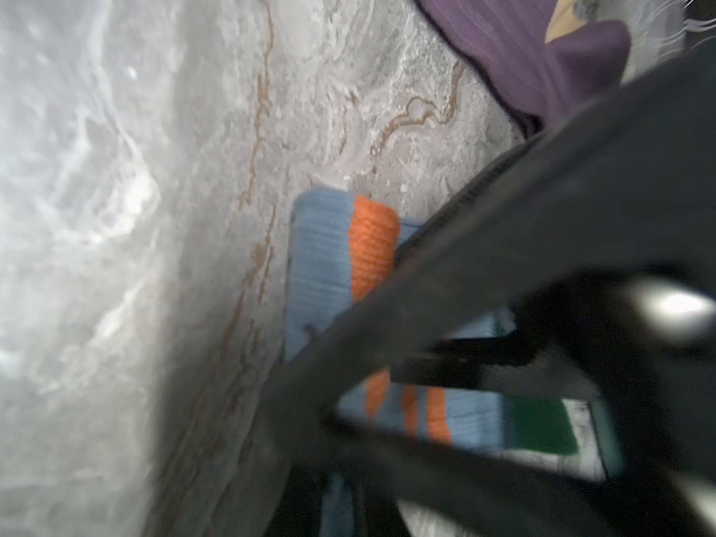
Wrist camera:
Input: What distance is point (33, 434) from the camera at?
A) 2.8 cm
B) 5.7 cm
C) 1.3 cm
D) 0.6 cm
Output: B
Input: What is the depth value of point (520, 20)?
A) 34.0 cm
B) 15.8 cm
Output: B
Input: Can you measure point (145, 37) to point (97, 285)?
A) 9.9 cm
B) 17.9 cm
C) 5.5 cm
Output: C
Input: Give me the depth of point (145, 37).
A) 3.1 cm
B) 6.6 cm
C) 1.5 cm
D) 0.7 cm
Output: B
